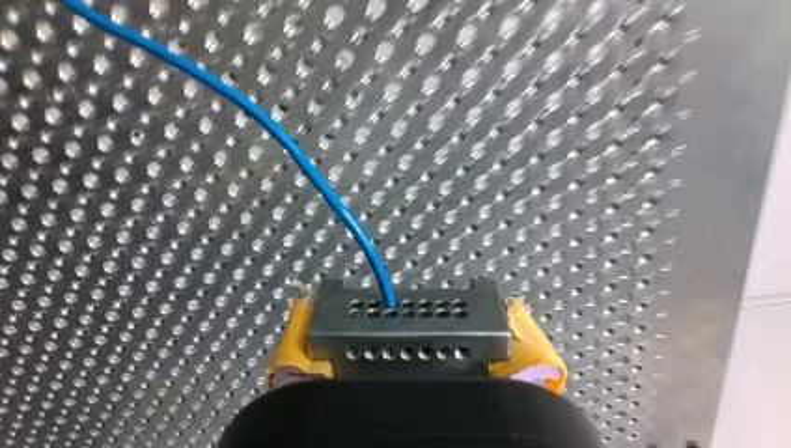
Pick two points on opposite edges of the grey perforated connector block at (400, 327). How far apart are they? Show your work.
Real size ≈ 4.3 cm
Opposite edges: (310, 329), (508, 326)
Apparent size = sqrt((508 - 310)^2 + (329 - 326)^2) = 198 px
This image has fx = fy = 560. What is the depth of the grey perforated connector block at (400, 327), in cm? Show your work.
Depth = focal length * real size / apparent size = 560 * 4.3 / 198 = 12.2 cm
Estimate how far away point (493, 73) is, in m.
0.278
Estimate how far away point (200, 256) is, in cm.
35.6
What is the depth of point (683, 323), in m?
0.373
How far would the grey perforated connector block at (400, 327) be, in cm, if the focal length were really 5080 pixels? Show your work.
Depth = focal length * real size / apparent size = 5080 * 4.3 / 198 = 110.3 cm
